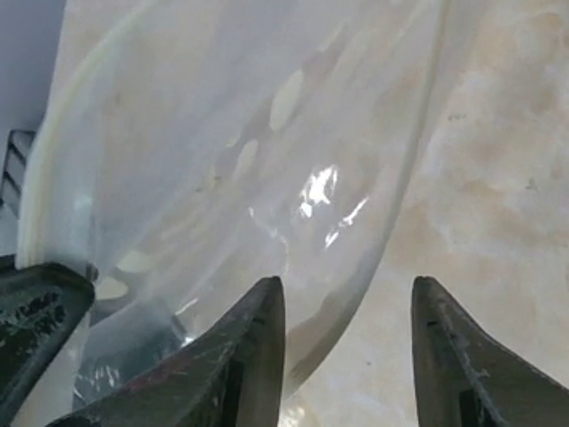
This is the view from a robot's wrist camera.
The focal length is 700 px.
**Give the depth of the surface at (407, 100) relative to the camera.
Options: 168 millimetres | 299 millimetres | 531 millimetres**
299 millimetres

**I'm wondering how far the surface at (430, 220) is from the surface at (407, 395).
Options: 40 millimetres | 319 millimetres | 159 millimetres | 80 millimetres**
80 millimetres

**Next: the surface at (407, 395) or the surface at (56, 264), which is closer to the camera?
Options: the surface at (407, 395) | the surface at (56, 264)**
the surface at (56, 264)

**If I'm looking through this camera, how far away is the surface at (456, 0)?
Options: 688 millimetres | 1085 millimetres | 277 millimetres | 437 millimetres**
277 millimetres

**Which one is farther, camera-wise: the surface at (513, 373) or the surface at (449, 106)?
Options: the surface at (513, 373) | the surface at (449, 106)**
the surface at (449, 106)

